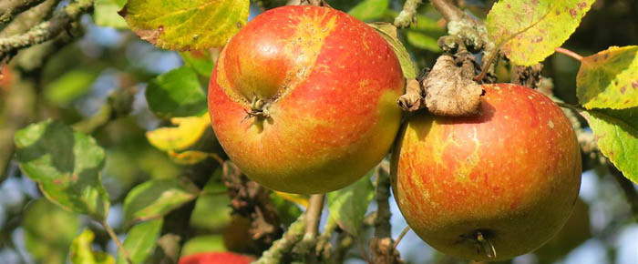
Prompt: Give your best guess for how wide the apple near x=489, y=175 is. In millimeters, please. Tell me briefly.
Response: Close to 71 mm.

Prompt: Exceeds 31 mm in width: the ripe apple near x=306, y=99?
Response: Yes.

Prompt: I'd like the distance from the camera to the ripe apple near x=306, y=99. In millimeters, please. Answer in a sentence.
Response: It's about 445 mm away.

